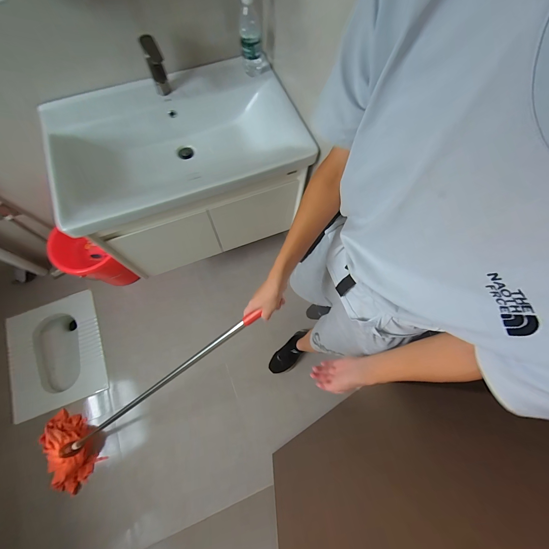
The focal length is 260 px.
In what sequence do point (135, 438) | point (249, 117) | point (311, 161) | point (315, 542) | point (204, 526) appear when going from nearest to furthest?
point (315, 542) → point (311, 161) → point (249, 117) → point (204, 526) → point (135, 438)

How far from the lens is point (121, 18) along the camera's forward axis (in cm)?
71.0

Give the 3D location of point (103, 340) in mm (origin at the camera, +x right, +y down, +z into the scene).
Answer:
(-957, 371, 1478)

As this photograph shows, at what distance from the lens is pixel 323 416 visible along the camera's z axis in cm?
130.6

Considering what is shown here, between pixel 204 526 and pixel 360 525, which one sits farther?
pixel 204 526

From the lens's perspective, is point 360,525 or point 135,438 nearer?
point 360,525

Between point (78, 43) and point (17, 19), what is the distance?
5.23 inches

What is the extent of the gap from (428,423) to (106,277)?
141.6cm

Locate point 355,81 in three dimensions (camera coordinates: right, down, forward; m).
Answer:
(0.089, -0.211, 0.289)

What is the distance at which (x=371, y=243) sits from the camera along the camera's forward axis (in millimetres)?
360

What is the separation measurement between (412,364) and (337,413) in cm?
94.8

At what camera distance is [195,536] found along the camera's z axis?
1.112m

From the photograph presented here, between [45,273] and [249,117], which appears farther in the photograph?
[45,273]

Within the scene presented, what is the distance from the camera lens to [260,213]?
117.7 cm

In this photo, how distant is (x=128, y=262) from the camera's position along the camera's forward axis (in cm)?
105.5

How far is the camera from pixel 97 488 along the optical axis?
1.261 m

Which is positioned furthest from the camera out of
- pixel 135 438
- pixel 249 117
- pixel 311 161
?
pixel 135 438

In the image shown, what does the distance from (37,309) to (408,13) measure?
6.310ft

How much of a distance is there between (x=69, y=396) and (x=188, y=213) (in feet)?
3.870

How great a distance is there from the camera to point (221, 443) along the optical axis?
51.31 inches

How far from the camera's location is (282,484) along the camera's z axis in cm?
68.9

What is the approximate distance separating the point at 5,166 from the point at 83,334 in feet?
2.829

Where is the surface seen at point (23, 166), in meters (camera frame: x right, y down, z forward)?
(-1.068, -0.461, 1.124)
